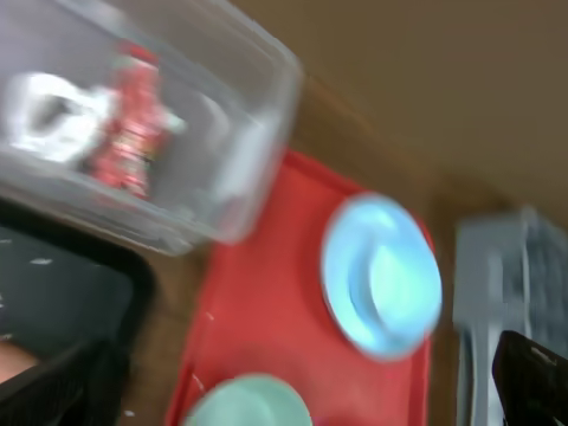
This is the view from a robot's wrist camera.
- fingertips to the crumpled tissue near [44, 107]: 29 centimeters
